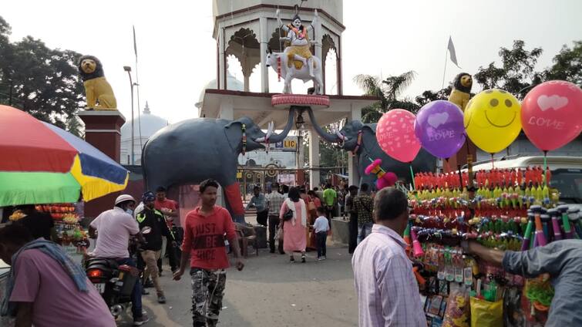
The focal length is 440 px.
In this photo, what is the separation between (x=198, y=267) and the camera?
4.20m

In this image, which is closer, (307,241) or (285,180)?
(307,241)

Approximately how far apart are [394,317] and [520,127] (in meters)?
2.50

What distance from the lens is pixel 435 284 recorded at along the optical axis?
3881 mm

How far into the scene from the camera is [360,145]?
12414mm

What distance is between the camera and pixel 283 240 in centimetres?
931

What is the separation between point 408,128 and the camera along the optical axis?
5.02m

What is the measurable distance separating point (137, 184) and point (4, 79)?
62.8 ft

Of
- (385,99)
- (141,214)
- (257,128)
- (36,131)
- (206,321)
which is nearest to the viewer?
(36,131)

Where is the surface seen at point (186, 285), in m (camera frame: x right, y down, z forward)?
(-1.64, 1.91, 6.91)

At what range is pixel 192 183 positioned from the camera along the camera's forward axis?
10.6m

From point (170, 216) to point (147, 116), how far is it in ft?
116

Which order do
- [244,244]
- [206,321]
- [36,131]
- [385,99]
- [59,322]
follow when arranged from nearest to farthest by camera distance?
[59,322] < [36,131] < [206,321] < [244,244] < [385,99]

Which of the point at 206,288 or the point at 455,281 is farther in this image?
the point at 206,288

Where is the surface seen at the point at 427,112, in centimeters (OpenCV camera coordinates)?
(127, -47, 411)

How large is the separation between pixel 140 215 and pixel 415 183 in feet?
12.8

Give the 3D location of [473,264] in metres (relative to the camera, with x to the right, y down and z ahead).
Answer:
(1.41, 0.77, 3.41)

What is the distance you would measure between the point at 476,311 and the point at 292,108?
1141cm

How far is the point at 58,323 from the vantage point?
8.26 feet

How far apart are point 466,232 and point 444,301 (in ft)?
2.25

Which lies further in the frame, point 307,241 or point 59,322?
point 307,241

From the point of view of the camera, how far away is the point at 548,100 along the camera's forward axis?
11.2ft

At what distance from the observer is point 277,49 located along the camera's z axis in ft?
62.1
